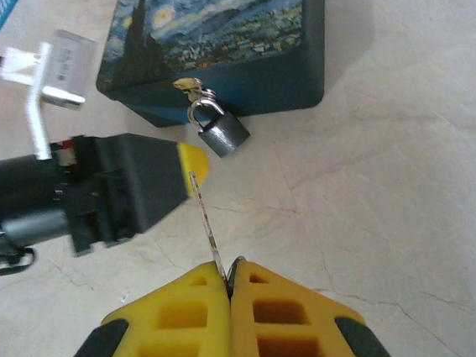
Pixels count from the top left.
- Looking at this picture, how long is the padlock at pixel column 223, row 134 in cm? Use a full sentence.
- Taking its longest dimension, the padlock at pixel column 223, row 134 measures about 5.1 centimetres.
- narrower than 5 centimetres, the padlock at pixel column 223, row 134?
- Yes.
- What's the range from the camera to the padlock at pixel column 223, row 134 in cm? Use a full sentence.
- The padlock at pixel column 223, row 134 lies at roughly 26.1 centimetres from the camera.
